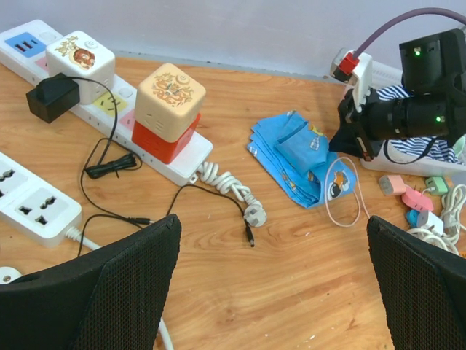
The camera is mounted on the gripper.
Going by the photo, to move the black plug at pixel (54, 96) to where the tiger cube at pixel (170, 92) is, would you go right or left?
Right
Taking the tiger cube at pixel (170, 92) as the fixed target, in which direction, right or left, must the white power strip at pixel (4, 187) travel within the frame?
Right
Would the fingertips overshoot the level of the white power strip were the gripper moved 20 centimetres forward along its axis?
Yes
